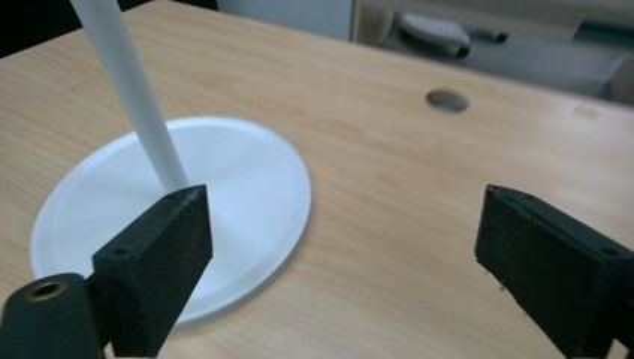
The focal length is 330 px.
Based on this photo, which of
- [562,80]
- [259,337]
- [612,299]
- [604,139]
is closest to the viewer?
[612,299]

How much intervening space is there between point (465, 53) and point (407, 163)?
167.8 centimetres

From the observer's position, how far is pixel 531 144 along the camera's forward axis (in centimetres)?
32.5

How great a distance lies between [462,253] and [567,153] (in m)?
0.178

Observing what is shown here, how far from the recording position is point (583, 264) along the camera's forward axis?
64 mm

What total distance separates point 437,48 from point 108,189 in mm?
1853

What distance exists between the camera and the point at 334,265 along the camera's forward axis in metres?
0.231

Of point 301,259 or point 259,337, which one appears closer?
point 259,337

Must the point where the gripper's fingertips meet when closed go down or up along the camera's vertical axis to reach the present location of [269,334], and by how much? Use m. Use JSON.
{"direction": "down", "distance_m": 0.089}

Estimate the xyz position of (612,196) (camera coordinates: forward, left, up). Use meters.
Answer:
(0.279, -0.256, -0.015)

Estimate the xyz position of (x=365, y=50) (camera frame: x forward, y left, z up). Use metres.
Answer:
(0.465, -0.070, 0.185)

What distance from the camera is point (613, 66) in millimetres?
1632

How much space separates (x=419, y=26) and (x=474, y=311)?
1.789 meters

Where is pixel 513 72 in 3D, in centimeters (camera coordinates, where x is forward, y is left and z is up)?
(159.0, -97.2, 52.5)

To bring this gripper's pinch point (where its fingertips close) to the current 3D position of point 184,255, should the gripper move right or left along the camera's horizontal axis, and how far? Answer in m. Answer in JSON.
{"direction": "left", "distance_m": 0.041}

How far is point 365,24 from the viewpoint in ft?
4.864

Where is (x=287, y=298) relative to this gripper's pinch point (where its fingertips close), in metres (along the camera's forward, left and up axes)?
(0.102, 0.028, -0.072)

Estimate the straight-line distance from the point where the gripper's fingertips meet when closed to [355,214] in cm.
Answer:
15.3

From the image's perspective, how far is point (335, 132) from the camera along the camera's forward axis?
0.334m

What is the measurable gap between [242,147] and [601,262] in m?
0.272

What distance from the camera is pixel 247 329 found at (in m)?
0.200

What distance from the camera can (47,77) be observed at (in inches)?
15.89

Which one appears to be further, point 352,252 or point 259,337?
point 352,252

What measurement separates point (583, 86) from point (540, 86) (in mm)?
205

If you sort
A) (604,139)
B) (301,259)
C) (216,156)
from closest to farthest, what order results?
(301,259)
(216,156)
(604,139)

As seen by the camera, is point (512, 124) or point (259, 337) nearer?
point (259, 337)

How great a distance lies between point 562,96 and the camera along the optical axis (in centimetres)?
38.9
